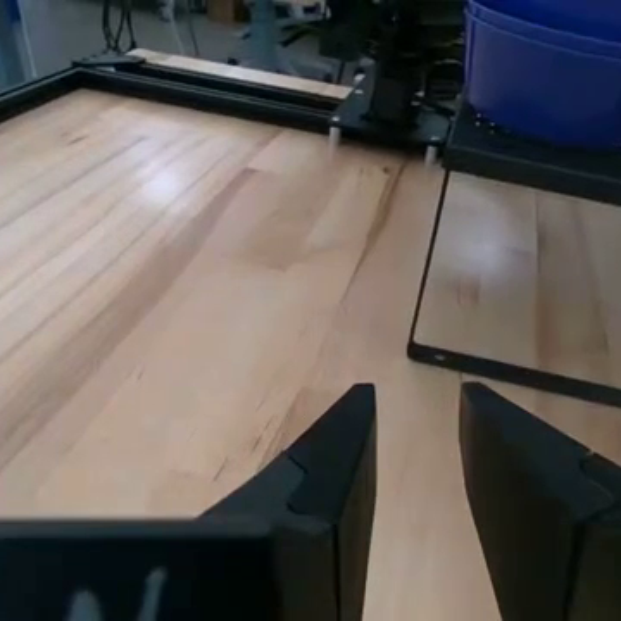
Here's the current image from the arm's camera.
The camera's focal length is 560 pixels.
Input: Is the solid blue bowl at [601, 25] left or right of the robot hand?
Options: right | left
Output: right
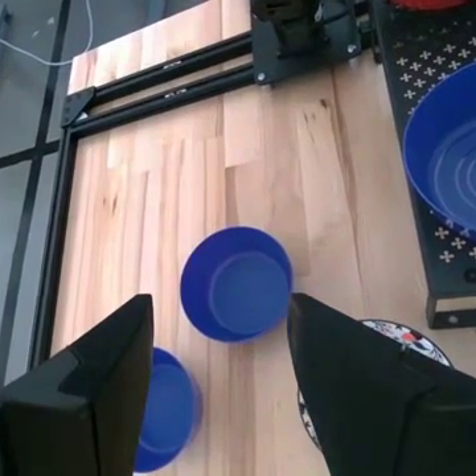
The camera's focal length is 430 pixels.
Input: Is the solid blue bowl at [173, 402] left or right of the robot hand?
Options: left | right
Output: left
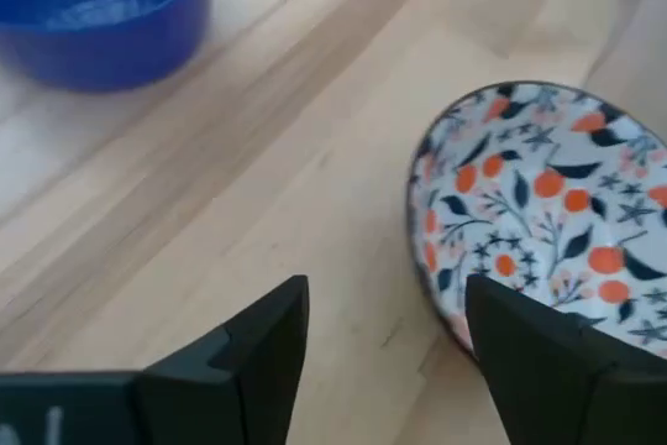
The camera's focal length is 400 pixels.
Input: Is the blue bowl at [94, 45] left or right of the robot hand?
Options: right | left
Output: left
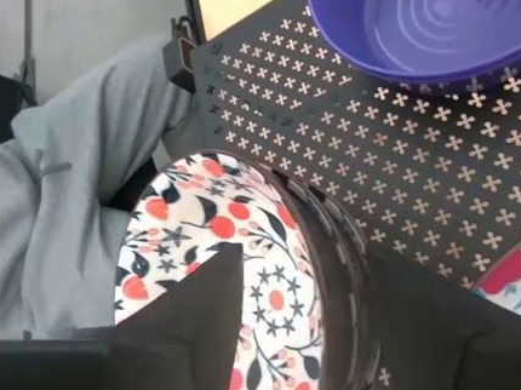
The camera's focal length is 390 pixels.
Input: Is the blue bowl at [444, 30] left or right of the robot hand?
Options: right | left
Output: right
